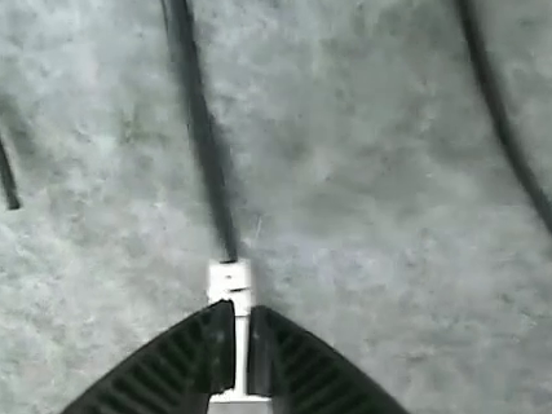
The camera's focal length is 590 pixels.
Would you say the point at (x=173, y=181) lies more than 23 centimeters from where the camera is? No.
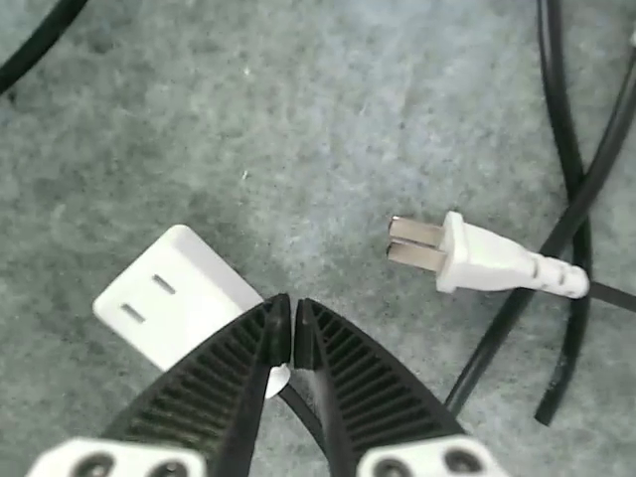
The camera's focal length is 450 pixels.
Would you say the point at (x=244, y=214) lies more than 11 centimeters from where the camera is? Yes.
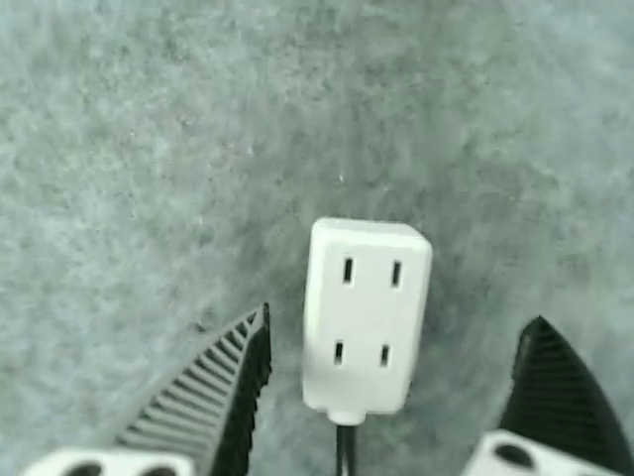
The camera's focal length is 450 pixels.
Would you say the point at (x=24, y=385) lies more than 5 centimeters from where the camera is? Yes.
